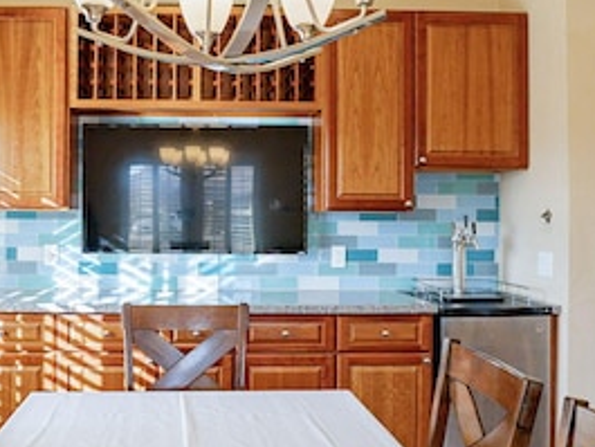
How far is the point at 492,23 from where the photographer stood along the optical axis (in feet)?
11.8

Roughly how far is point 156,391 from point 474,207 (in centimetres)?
247

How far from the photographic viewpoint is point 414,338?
3304 mm

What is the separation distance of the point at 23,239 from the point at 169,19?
1.46m

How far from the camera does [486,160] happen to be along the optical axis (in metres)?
3.60

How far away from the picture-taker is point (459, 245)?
3664 mm

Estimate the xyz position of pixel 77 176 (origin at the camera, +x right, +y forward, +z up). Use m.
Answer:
(-1.23, 3.53, 0.26)

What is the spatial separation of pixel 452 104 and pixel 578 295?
3.61 feet

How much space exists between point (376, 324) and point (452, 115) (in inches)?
45.9

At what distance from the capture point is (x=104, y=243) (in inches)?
137

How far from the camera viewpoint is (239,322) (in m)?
2.27

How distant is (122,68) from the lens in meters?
3.39

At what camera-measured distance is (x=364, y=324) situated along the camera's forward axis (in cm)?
326

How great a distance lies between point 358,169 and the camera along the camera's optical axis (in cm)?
352

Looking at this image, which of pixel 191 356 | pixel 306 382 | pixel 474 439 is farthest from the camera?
pixel 306 382

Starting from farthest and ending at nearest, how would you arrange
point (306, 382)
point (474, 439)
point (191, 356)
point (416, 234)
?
point (416, 234)
point (306, 382)
point (191, 356)
point (474, 439)

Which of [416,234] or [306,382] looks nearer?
[306,382]

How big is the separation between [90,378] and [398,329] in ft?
4.88

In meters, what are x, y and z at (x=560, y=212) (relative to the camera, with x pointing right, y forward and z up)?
(1.20, 3.36, 0.06)

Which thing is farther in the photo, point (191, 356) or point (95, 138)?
point (95, 138)

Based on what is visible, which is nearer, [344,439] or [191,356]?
[344,439]

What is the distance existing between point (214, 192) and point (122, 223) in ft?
1.73

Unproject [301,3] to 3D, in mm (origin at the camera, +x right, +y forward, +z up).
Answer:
(2, 1789, 592)
